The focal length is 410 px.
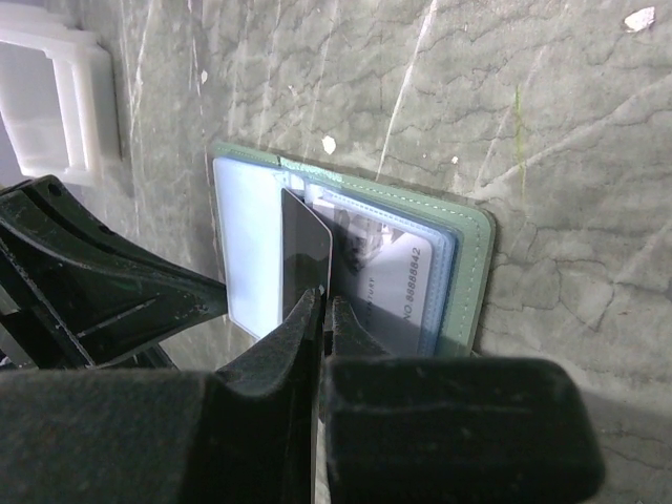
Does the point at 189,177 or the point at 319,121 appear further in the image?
the point at 189,177

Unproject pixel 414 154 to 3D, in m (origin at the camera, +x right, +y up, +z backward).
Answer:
(0.021, 0.028, -0.123)

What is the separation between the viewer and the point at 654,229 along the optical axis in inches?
3.17

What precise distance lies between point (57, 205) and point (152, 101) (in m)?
0.117

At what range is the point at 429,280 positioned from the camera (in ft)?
0.392

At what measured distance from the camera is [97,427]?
30mm

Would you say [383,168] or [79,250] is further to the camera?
[79,250]

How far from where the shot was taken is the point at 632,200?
82 mm

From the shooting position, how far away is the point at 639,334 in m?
0.086

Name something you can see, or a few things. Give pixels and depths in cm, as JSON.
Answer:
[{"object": "black card", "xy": [307, 247], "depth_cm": 16.3}]

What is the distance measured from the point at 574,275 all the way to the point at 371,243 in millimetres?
61

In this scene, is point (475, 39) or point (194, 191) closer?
point (475, 39)

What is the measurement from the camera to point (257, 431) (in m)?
0.048

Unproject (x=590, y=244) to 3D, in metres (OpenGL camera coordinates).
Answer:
(0.054, 0.001, -0.090)

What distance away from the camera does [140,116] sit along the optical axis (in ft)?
1.062

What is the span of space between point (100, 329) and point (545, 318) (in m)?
0.212

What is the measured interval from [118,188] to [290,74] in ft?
1.161

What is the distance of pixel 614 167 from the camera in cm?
8.4
